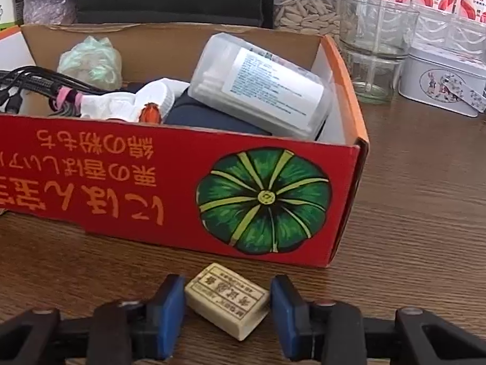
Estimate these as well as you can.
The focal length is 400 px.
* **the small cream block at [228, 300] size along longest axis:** 32 mm.
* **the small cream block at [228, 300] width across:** 22 mm.
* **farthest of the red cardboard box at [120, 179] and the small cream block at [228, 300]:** The red cardboard box.
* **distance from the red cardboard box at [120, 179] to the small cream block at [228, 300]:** 76 mm.
